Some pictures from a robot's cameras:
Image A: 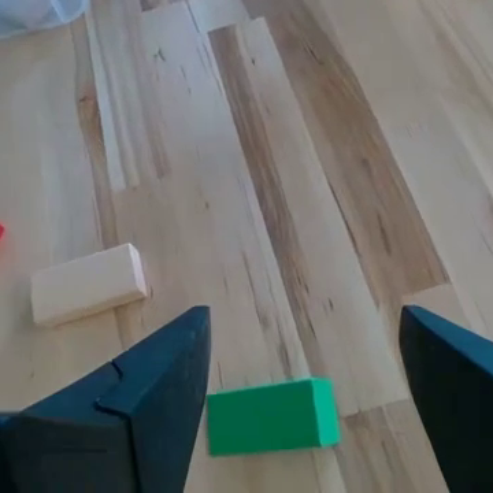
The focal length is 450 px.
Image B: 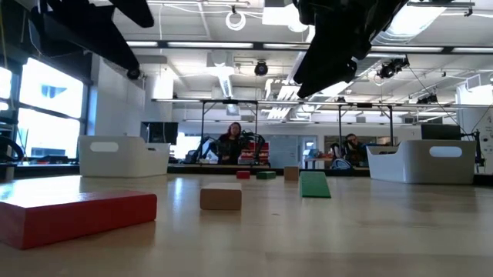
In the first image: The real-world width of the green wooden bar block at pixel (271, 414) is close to 3.1 cm.
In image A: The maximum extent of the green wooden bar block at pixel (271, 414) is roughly 6.4 cm.
